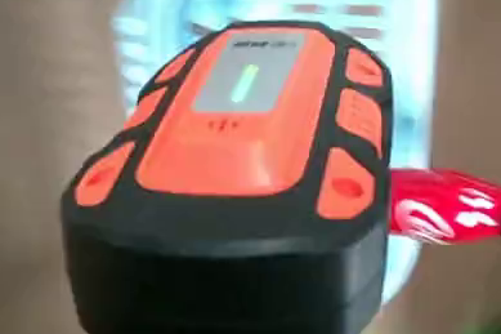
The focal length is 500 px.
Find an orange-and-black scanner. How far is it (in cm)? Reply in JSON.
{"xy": [224, 226], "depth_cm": 8.0}
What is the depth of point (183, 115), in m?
0.10
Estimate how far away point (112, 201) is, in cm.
8.7
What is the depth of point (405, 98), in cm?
44.2
